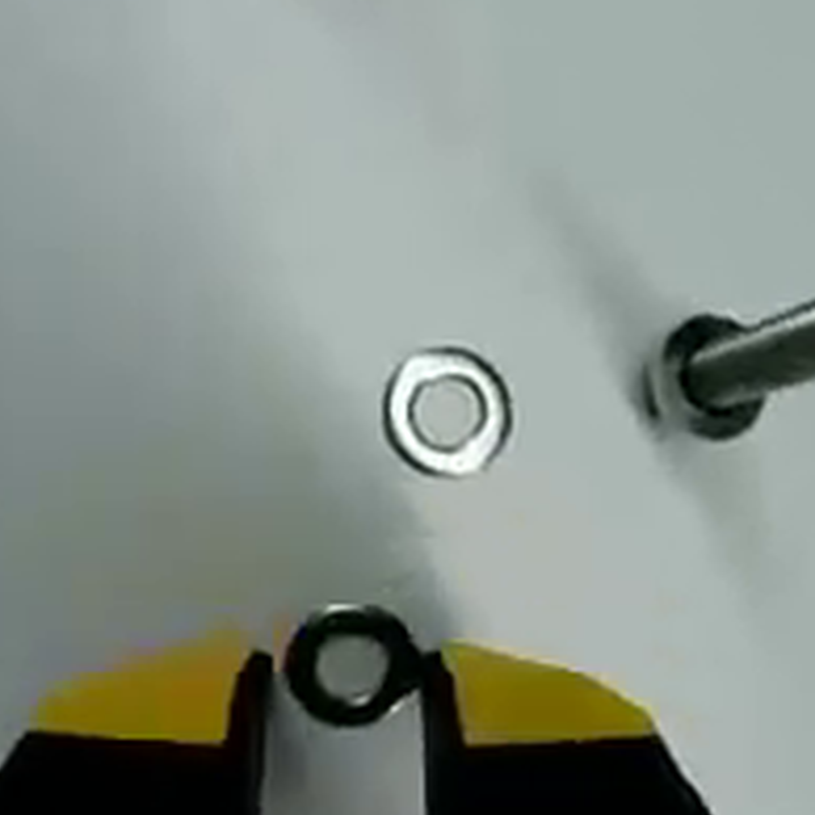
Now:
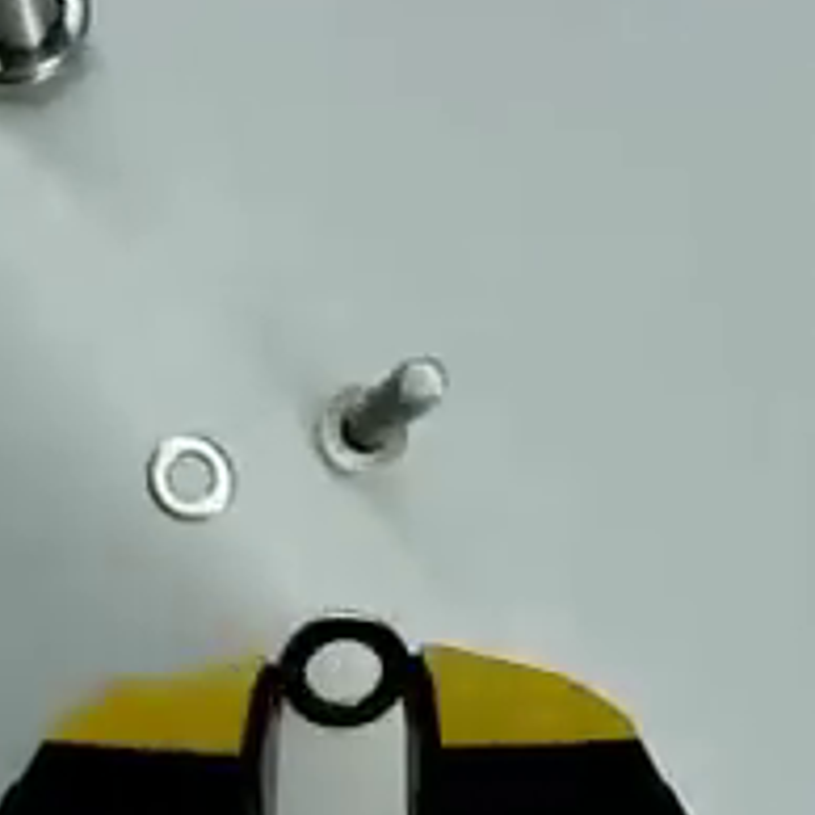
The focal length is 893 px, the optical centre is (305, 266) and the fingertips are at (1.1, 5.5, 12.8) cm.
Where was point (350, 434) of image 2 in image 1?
[693, 388]
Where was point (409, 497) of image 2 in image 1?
[760, 489]
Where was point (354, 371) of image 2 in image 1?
[720, 297]
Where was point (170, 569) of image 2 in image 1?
[393, 536]
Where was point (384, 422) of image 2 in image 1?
[752, 377]
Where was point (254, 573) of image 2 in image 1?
[514, 568]
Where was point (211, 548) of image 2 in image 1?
[451, 517]
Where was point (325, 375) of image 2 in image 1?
[658, 300]
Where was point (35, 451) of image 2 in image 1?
[221, 342]
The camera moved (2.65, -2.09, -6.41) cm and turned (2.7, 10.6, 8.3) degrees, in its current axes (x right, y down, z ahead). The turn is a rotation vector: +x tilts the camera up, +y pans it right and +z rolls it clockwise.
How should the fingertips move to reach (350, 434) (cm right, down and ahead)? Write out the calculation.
In image 1: (693, 388)
Lens distortion: too large to triangulate
Depth ≈ 20.0 cm
Right of the camera = (x - centre x) * depth / focal length = (350 - 305) * 20.0 / 893 = 1.0 cm
Down from the camera = (y - centre y) * depth / focal length = (434 - 266) * 20.0 / 893 = 3.8 cm
Offset = (right, down, depth) - fingertips = (1.0, 3.8, 20.0) - (1.1, 5.5, 12.8) = (-0.1, -1.7, 7.2) cm
Is that point where the fingertips would close? no
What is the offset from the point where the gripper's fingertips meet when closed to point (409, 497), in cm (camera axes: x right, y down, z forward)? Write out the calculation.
In image 1: (760, 489)
Lens distortion: too large to triangulate
Depth ≈ 20.5 cm
Right of the camera ≈ 2.5 cm
Down from the camera ≈ 5.5 cm
Offset = (right, down, depth) - fingertips = (2.5, 5.5, 20.5) - (1.1, 5.5, 12.8) = (1.4, 0.0, 7.7) cm
Is that point where the fingertips would close? no
